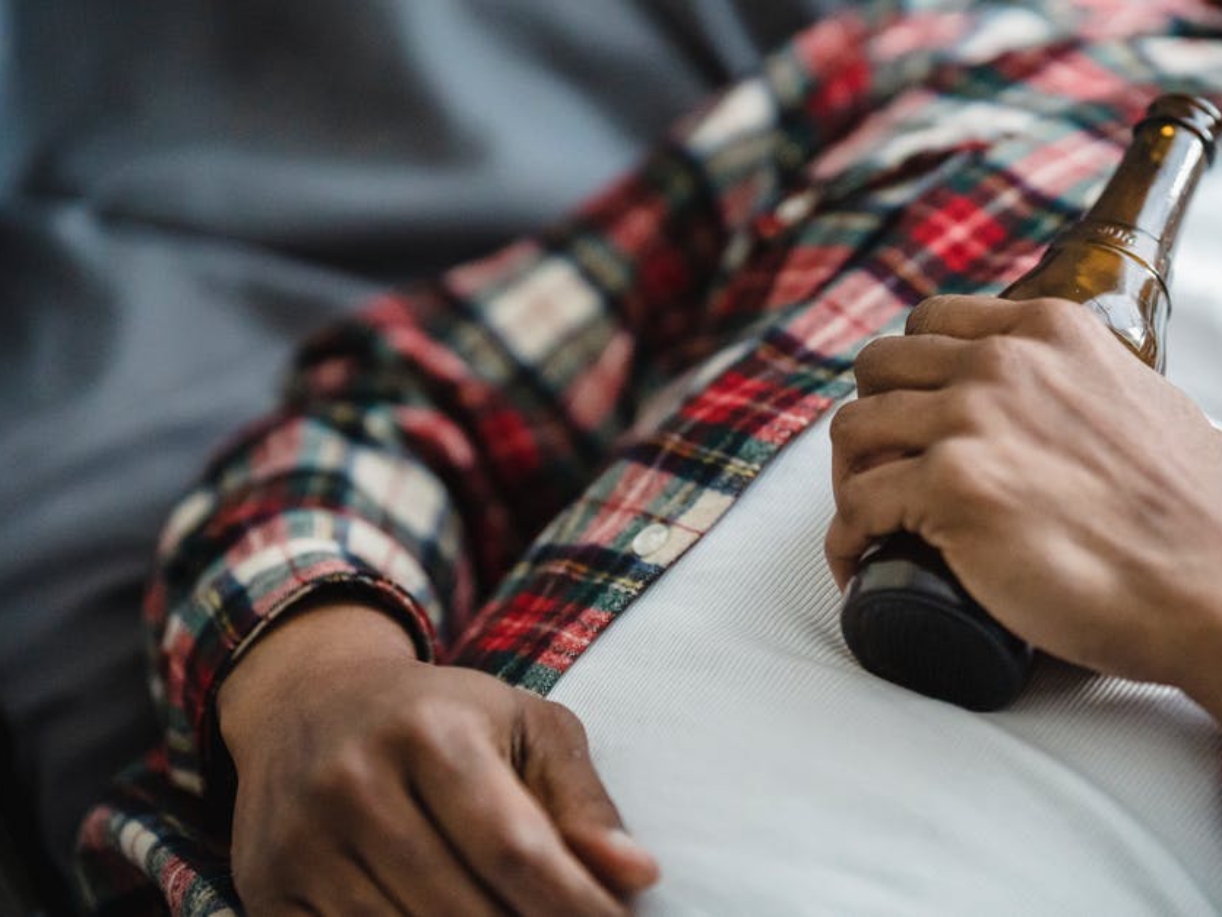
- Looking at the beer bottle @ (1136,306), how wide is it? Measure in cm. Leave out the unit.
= 5.5
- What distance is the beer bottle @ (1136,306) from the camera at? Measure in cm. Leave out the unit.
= 54.1
